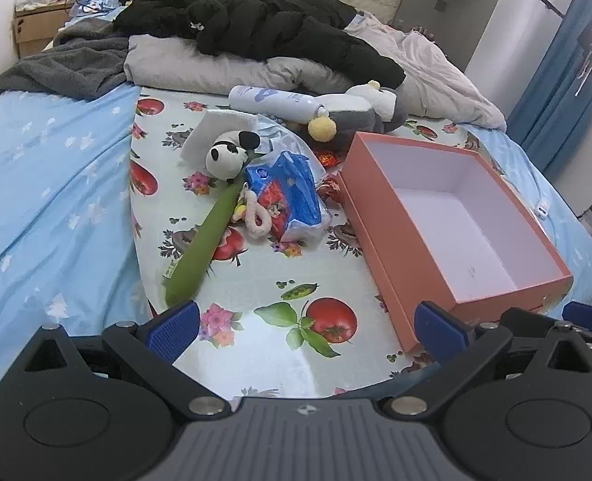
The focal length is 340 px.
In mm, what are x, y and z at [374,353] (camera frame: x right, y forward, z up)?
(103, 431, -150)

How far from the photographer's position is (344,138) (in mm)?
658

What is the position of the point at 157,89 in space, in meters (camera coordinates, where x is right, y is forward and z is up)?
(-0.349, 0.749, 0.371)

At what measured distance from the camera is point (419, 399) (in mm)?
61

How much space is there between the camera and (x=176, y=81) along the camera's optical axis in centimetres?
74.6

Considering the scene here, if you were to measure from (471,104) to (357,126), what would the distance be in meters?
0.70

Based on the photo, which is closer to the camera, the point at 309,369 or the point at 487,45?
the point at 309,369

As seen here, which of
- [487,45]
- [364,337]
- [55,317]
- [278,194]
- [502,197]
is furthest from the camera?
[487,45]

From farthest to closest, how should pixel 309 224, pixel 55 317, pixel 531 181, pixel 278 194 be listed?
pixel 531 181
pixel 278 194
pixel 309 224
pixel 55 317

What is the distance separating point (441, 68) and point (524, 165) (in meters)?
0.58

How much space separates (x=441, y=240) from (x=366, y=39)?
37.28 inches

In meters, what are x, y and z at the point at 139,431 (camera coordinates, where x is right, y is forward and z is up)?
(-0.028, 0.049, -0.034)

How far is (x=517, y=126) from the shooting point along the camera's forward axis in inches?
90.92

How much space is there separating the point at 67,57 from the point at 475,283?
1.14m

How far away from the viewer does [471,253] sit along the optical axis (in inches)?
23.78

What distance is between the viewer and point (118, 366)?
79 mm

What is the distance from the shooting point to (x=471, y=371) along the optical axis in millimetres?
67

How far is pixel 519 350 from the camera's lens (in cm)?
7.7

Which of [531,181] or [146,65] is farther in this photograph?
[531,181]

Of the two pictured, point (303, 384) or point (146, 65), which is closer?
point (303, 384)

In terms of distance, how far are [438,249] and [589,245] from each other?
669 mm

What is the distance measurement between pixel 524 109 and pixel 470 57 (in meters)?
0.79

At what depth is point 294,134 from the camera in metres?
0.64
